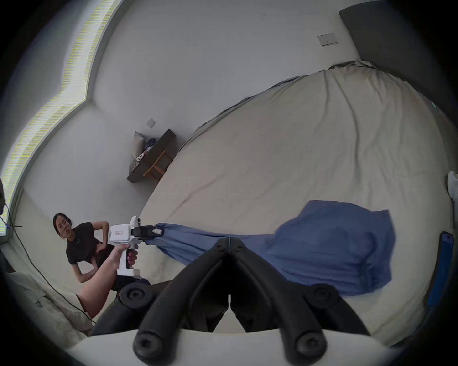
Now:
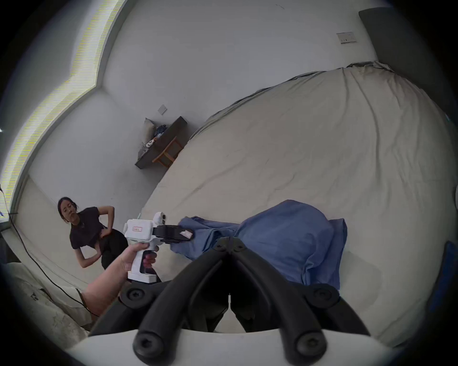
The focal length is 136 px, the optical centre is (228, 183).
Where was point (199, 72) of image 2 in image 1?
[184, 84]
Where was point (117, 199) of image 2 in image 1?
[110, 213]
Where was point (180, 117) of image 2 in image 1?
[169, 130]
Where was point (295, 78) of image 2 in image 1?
[278, 84]
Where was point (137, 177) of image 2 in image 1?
[129, 191]
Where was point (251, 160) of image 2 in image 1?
[234, 169]
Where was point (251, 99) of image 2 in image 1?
[236, 108]
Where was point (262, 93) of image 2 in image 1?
[247, 102]
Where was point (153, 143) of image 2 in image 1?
[144, 156]
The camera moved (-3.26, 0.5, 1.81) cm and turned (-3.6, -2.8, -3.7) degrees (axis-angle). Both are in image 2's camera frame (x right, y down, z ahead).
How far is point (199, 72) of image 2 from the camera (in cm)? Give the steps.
In image 1: (184, 84)
Lens distortion: too large to triangulate
Depth ≈ 103.5 cm
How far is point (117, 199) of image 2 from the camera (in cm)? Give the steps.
In image 1: (110, 213)
Lens distortion: too large to triangulate
Depth ≈ 161.0 cm
